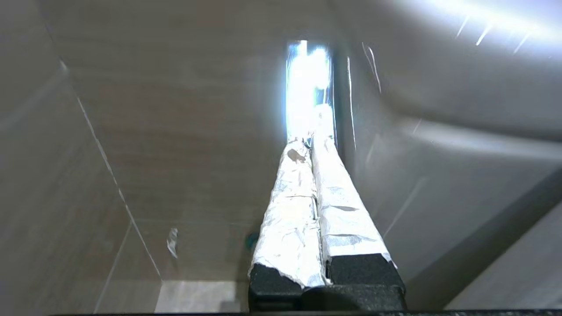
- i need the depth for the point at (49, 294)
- Roughly 0.344 meters.
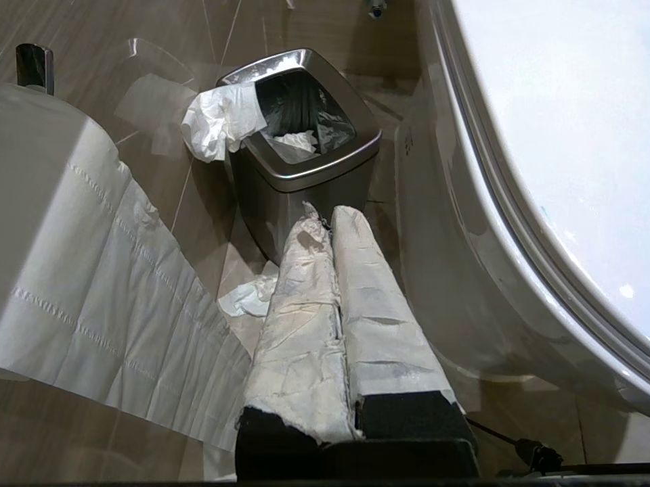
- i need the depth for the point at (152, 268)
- Roughly 0.232 meters.
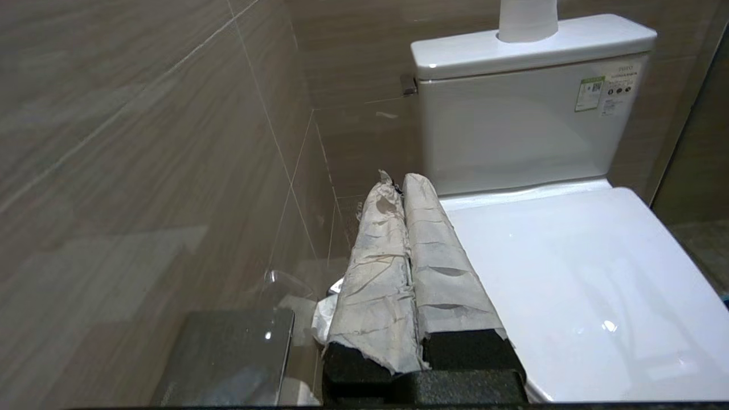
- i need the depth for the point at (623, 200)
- Roughly 0.722 meters.
